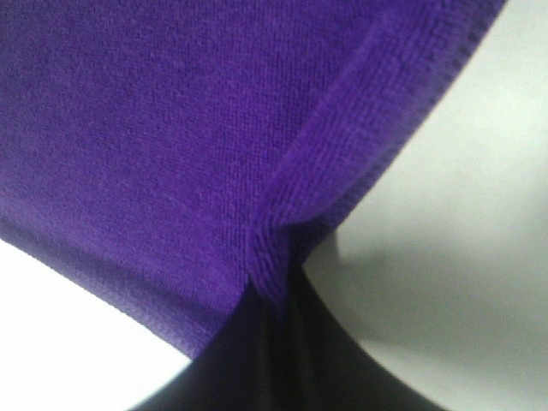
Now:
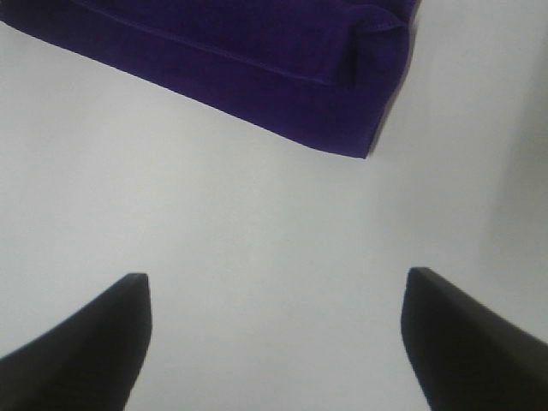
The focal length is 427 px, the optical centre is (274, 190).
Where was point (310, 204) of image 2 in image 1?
out of view
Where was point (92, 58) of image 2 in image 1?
out of view
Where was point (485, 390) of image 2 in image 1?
on the gripper
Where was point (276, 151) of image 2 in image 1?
out of view
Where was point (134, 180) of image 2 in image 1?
out of view
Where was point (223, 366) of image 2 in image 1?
out of view
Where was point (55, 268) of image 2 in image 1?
out of view
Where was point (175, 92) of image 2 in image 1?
out of view
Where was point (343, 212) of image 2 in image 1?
out of view
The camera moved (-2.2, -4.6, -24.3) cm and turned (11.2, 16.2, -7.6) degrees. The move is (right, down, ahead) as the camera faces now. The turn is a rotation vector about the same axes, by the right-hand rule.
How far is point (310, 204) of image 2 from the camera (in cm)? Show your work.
Match in image 1: out of view, so can't triangulate
Estimated depth ~ 33.9 cm
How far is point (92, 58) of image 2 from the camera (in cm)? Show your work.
Match in image 1: out of view, so can't triangulate
Estimated depth ~ 35.5 cm
